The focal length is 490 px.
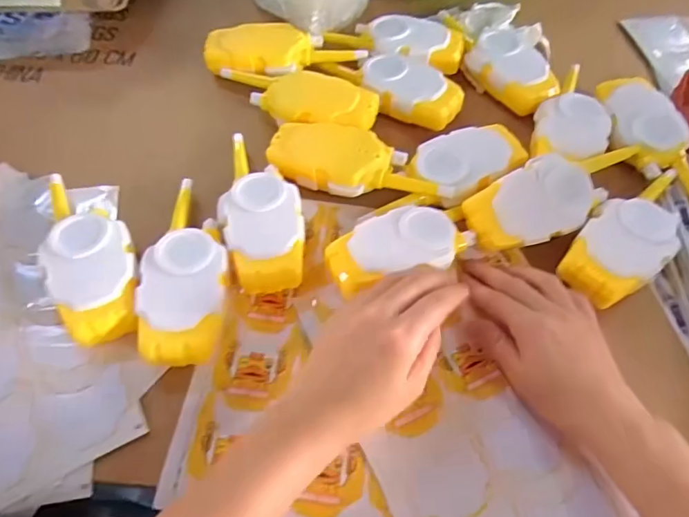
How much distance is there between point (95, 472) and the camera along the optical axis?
1.064 feet

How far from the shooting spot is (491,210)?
403 millimetres

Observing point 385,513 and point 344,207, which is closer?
point 385,513

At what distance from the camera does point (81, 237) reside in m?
0.39

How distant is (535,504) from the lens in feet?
1.06

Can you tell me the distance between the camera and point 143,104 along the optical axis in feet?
1.69

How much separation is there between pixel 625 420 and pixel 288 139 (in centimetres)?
33.8

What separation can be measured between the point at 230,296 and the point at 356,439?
0.14 metres

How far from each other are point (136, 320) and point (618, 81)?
0.51m

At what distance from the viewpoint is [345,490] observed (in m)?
0.32

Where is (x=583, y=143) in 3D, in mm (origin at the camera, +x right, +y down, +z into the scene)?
(221, -106, 453)

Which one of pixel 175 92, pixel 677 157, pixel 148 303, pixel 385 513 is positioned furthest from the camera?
pixel 175 92

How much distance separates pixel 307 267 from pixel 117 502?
0.753 ft

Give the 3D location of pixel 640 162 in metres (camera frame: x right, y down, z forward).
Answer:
(0.279, -0.090, 0.461)

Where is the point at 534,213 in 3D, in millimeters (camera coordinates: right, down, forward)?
(155, -37, 399)

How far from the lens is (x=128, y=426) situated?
0.34 m

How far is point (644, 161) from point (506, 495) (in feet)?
1.08

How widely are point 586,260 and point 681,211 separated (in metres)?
0.13

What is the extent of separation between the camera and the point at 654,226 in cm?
39.7

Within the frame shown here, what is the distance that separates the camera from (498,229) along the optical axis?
40.1cm

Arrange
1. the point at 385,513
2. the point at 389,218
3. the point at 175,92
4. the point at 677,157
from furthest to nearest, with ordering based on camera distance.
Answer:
the point at 175,92, the point at 677,157, the point at 389,218, the point at 385,513

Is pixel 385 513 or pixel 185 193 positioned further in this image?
pixel 185 193

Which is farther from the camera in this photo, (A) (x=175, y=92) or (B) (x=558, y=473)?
(A) (x=175, y=92)
